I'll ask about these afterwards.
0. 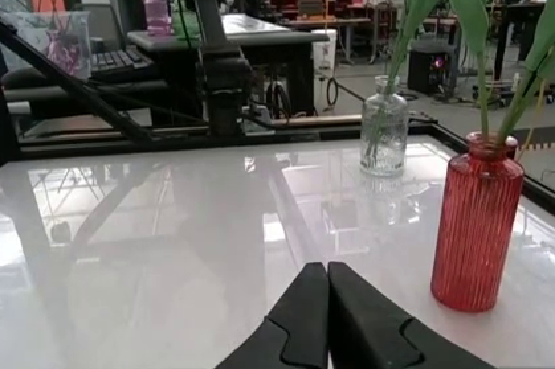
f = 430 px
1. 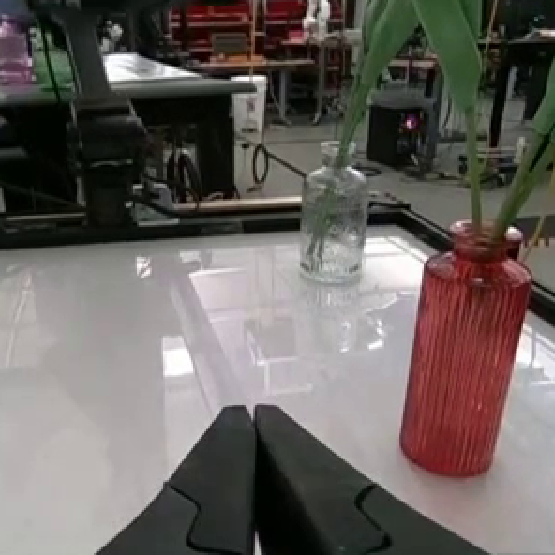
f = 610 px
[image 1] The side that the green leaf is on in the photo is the right.
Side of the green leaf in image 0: right.
